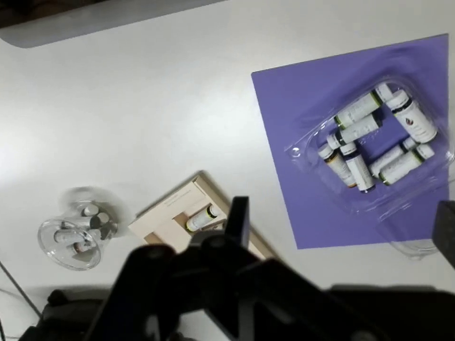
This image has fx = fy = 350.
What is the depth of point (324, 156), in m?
0.519
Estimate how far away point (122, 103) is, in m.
0.551
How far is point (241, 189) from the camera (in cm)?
59.9
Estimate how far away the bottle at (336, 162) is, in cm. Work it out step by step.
Physical size ≈ 7.8 cm
Edge pixels: (322, 146), (355, 184)
Size in pixels = √((355 − 322)² + (184 − 146)²) = 50 px
Distance = focal length × physical size / size in pixels = 350 × 7.8 / 50 = 54.6 cm
